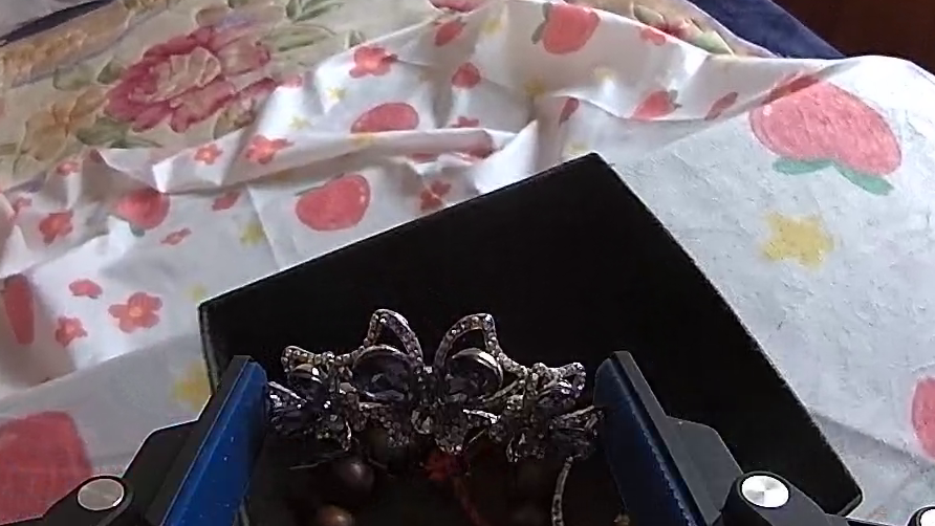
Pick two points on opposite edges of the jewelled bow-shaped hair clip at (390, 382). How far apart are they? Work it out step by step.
True span ≈ 5.7 cm
Edge pixels: (285, 377), (583, 392)
Span in the image = √((583 - 285)² + (392 - 377)²) = 298 px
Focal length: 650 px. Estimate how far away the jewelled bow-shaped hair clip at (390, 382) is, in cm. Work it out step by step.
Distance from the camera = focal length · true span / span in the image = 650 · 5.7 / 298 = 12.4 cm
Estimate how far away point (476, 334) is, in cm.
11.8
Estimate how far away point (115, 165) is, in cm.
74.1
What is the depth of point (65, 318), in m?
0.528
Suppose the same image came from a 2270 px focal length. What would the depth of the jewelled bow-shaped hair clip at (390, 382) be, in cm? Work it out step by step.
Distance from the camera = focal length · true span / span in the image = 2270 · 5.7 / 298 = 43.4 cm
